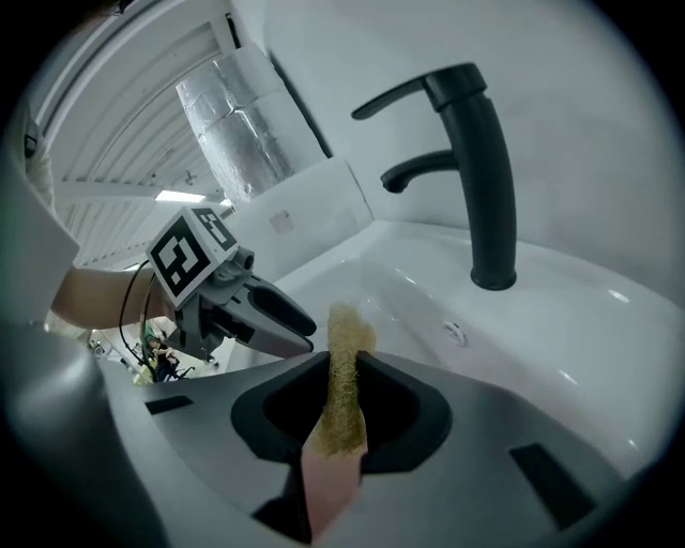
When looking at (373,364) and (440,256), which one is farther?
(440,256)

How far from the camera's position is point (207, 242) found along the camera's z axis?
110 mm

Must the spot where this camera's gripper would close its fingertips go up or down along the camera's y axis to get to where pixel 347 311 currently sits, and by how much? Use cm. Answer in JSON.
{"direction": "up", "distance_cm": 2.4}

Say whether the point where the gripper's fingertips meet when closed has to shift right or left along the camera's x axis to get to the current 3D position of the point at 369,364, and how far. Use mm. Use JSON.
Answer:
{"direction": "right", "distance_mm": 22}

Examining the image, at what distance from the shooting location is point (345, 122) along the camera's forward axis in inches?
12.31

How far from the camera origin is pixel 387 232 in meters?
0.35

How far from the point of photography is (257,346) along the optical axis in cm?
14.0

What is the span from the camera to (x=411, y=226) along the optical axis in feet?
1.01

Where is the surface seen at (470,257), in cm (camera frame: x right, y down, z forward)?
(15.0, -1.8, 16.2)

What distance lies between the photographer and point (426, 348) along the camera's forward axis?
0.631 ft

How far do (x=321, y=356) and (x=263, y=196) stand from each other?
1.532 ft

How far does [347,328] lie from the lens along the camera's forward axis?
0.11m

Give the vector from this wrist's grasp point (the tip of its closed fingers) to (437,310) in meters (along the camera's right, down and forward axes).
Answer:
(0.107, -0.012, 0.050)

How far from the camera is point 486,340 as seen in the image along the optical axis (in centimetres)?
9.8

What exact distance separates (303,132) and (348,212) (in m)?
0.32

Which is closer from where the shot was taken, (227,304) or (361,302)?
(227,304)

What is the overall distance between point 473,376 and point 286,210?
1.679 ft

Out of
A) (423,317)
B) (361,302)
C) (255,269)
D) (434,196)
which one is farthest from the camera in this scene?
(255,269)

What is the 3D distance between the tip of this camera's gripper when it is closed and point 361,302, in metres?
0.27

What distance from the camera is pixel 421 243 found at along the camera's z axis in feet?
0.80

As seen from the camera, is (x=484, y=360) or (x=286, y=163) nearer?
(x=484, y=360)

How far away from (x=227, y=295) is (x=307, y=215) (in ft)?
1.21

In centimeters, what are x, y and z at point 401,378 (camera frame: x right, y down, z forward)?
(2.8, 4.9, 6.6)

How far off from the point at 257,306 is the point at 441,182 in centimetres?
29.6

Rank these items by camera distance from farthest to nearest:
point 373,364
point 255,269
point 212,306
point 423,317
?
point 255,269 > point 423,317 > point 212,306 > point 373,364

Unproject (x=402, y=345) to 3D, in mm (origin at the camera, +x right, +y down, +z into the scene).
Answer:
(96, 116, 239)

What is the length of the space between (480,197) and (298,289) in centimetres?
34.7
